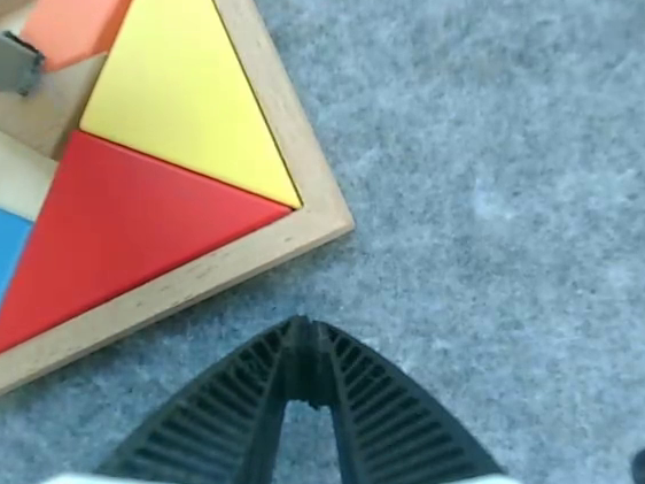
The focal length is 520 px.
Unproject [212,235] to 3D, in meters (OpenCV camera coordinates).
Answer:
(-0.029, -0.002, 0.137)

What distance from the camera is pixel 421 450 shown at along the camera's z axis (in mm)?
87

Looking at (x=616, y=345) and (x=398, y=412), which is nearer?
(x=398, y=412)

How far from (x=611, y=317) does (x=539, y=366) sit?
0.068ft

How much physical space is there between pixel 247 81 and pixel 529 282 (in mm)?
90

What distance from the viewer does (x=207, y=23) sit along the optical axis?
0.471 feet

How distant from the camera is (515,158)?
0.432ft

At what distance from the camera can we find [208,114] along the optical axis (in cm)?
14.0

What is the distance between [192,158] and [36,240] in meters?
0.05

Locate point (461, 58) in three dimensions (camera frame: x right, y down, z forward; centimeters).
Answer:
(3.7, -4.9, 13.7)

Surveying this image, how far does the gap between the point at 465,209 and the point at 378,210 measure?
0.02 metres

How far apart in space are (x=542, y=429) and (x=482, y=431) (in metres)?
0.01

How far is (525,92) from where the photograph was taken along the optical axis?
0.13 metres

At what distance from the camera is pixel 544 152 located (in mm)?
130

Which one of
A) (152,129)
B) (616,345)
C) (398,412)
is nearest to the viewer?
(398,412)

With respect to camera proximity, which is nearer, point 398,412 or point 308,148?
point 398,412

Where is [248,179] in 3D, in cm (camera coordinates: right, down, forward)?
(-1.9, -1.6, 13.6)

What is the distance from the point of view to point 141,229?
140 mm

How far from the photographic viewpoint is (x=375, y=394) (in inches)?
3.91

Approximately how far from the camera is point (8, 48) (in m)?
0.14

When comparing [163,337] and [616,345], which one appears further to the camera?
[163,337]

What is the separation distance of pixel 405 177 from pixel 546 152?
0.04m

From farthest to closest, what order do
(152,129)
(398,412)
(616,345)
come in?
(152,129), (616,345), (398,412)
